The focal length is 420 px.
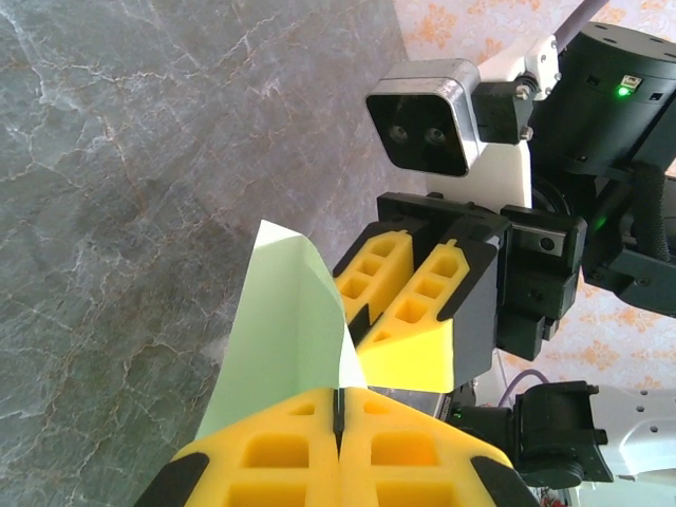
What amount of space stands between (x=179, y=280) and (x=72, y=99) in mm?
82

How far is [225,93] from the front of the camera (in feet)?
0.758

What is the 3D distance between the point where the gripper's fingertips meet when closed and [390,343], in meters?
0.057

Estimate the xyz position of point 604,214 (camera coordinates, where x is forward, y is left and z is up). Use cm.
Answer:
(22.1, -14.6, 2.1)

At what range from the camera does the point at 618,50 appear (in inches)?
6.96

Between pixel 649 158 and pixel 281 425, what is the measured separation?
220 millimetres

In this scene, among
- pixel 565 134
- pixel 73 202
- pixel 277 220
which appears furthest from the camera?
pixel 277 220

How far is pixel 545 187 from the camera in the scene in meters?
0.222

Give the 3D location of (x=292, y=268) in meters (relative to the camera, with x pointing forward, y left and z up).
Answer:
(0.125, 0.012, -0.004)

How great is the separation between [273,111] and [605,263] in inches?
8.46

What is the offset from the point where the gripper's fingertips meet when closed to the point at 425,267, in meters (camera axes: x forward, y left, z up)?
(0.073, -0.036, 0.029)

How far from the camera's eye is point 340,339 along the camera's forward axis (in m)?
0.103

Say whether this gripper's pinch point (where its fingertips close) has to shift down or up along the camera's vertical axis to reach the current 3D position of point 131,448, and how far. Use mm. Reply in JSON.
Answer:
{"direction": "down", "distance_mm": 39}

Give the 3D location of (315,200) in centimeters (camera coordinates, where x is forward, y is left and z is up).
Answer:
(29.6, 1.2, 3.9)

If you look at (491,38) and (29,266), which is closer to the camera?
(29,266)

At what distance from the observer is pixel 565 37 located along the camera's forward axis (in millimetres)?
176

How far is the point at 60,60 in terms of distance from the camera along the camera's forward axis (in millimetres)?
155

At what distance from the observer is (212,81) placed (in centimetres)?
22.4

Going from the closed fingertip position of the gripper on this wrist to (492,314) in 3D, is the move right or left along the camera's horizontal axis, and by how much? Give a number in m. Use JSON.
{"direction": "right", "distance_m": 0.065}

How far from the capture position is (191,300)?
190mm

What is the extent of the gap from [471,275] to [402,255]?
0.109 feet

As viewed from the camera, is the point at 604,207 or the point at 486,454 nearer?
the point at 486,454

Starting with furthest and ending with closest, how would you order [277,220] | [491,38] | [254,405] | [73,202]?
[491,38] > [277,220] > [73,202] > [254,405]

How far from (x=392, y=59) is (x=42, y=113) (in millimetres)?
430

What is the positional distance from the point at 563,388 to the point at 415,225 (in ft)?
1.044

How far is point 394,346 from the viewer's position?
14.8cm

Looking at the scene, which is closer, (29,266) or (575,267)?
(29,266)
